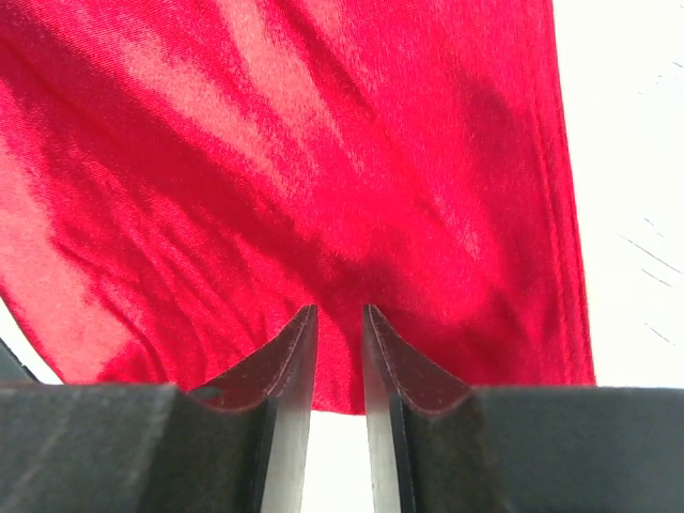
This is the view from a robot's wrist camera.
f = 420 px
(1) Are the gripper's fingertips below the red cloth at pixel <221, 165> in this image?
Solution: yes
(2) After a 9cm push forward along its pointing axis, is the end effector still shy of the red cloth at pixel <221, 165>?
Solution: no
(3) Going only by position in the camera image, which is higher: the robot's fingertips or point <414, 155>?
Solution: point <414, 155>
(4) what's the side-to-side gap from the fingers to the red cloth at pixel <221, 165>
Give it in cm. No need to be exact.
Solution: 4cm to the left
